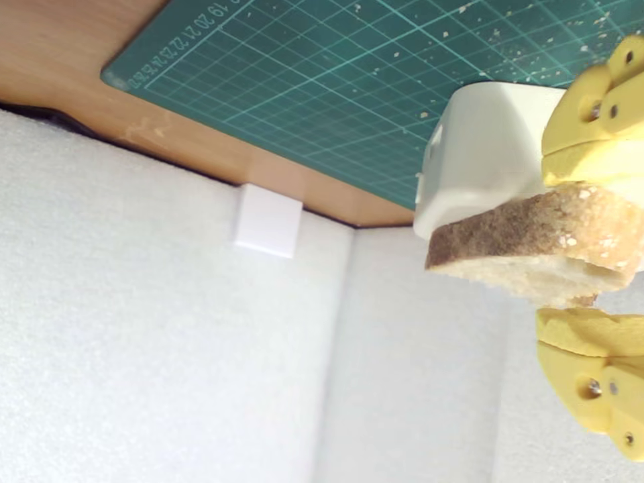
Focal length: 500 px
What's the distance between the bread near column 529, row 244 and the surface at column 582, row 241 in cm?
Approximately 2.1 cm
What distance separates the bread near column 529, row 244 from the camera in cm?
Approximately 22.0 cm
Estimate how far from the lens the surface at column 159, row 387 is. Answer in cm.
Approximately 47.1 cm
